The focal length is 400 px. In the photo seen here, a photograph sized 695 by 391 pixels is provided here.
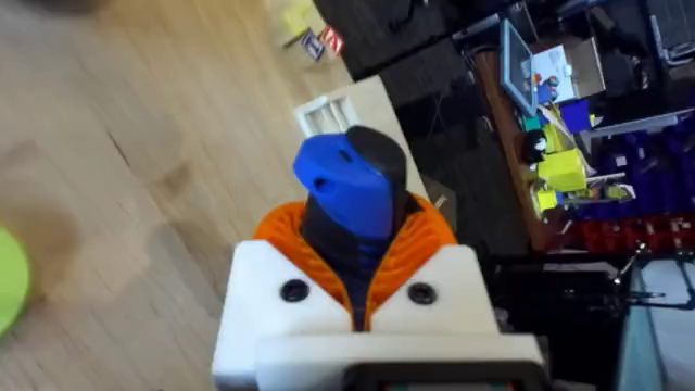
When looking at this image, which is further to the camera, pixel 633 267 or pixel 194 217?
pixel 633 267

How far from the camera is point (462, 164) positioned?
110.72 inches

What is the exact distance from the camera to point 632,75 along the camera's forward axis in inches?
107.35

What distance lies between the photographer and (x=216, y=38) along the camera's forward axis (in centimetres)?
39.7

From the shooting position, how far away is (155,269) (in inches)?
12.08

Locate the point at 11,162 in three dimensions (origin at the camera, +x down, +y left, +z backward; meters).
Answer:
(-0.018, 0.218, -0.254)

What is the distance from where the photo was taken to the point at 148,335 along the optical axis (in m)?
0.29

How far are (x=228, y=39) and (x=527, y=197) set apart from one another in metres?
1.24

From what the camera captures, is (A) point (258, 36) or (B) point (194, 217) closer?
(B) point (194, 217)

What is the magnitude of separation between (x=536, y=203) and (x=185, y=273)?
1.36 metres

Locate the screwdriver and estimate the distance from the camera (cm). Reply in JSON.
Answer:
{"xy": [348, 201], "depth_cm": 15.4}

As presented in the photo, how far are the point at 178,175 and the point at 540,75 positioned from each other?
1.65 metres

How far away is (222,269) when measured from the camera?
349 mm

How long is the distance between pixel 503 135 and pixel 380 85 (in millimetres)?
964

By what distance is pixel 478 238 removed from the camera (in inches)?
110.65

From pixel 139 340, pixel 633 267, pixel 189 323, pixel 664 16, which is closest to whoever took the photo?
pixel 139 340

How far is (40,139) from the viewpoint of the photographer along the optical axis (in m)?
0.27

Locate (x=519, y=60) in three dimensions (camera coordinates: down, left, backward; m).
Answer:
(-0.503, -0.648, -1.538)
